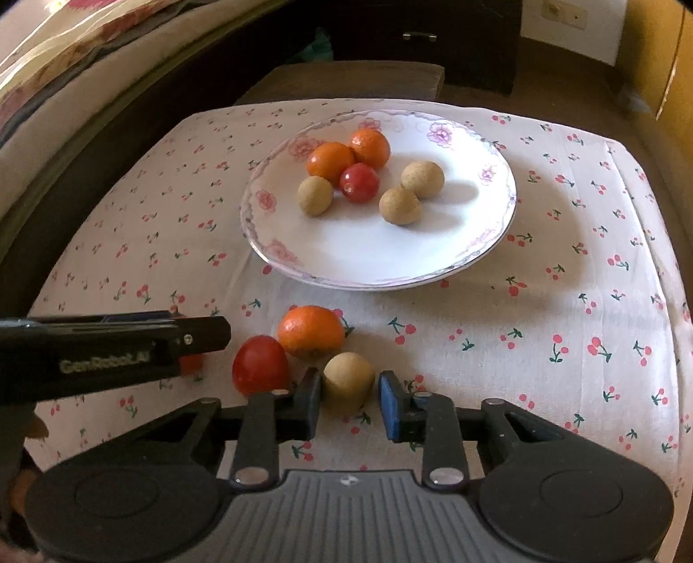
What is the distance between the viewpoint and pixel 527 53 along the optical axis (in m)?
0.890

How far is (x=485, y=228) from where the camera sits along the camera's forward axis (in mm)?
190

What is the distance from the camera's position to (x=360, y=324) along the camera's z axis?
7.52 inches

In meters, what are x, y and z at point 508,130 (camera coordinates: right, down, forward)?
(0.159, -0.152, 0.275)

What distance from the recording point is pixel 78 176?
0.299m

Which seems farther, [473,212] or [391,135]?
[391,135]

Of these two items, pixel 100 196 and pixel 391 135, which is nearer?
pixel 391 135

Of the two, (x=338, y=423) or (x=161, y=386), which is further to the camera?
(x=161, y=386)

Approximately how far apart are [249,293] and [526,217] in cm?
20.6

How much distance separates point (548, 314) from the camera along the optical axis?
17.4cm

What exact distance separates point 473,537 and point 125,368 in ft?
0.377

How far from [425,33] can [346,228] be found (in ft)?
2.812

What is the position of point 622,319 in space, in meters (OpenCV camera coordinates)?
(0.180, 0.022, 0.160)

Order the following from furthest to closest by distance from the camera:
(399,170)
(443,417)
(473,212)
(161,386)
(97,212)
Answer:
1. (97,212)
2. (399,170)
3. (473,212)
4. (161,386)
5. (443,417)

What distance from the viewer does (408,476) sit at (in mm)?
55

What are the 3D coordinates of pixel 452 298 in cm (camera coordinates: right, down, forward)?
(6.4, 1.0, 19.1)

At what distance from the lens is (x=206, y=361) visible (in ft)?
0.633

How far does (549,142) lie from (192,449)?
35.3cm

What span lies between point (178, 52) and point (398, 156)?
441 millimetres

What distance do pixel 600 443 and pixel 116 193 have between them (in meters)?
0.503

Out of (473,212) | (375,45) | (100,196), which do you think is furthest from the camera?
(375,45)

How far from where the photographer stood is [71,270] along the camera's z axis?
0.260 m

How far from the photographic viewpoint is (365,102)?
13.00 inches
